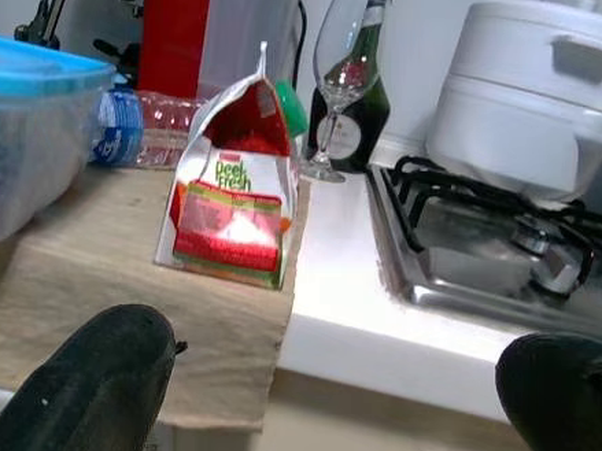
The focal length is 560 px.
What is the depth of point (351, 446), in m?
0.326
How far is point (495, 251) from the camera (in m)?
0.460
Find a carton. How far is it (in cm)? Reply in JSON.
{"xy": [231, 195], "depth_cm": 27.6}
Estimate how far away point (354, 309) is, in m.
0.301
